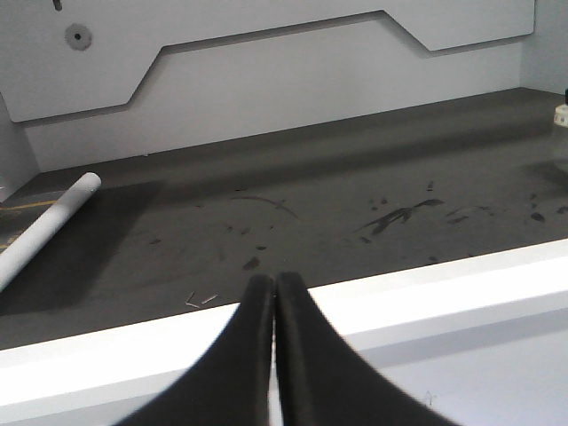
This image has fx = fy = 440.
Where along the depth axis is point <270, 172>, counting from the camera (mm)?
801
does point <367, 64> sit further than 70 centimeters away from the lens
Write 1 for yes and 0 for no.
1
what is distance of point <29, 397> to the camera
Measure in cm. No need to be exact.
35
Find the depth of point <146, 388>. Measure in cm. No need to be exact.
36
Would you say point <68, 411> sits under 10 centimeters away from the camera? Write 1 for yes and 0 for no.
0
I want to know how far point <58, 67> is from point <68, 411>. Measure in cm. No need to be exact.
81
